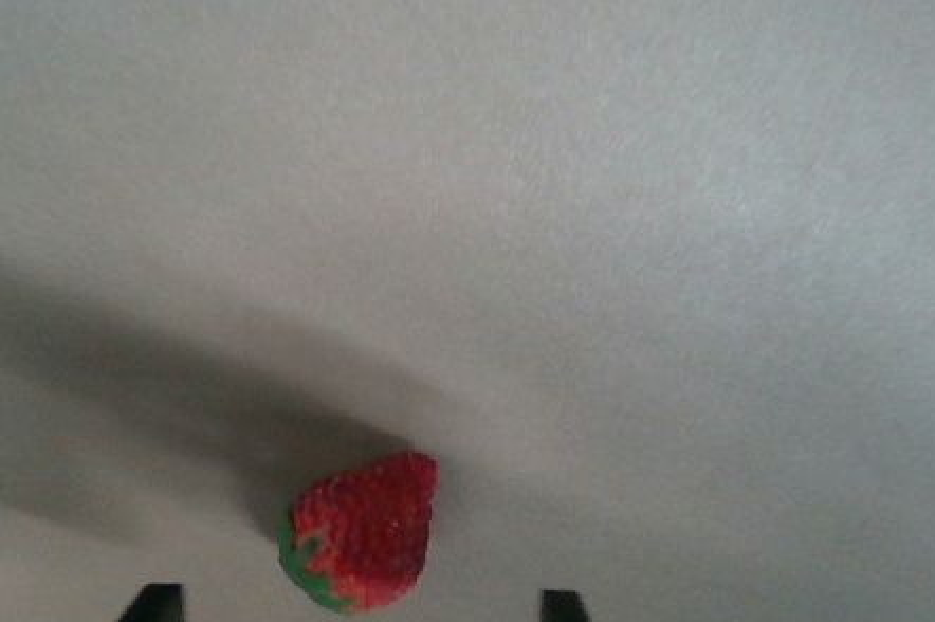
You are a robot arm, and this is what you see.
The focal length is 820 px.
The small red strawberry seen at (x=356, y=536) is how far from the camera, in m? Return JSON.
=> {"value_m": 0.174}
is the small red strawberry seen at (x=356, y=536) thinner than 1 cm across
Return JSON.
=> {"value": false}
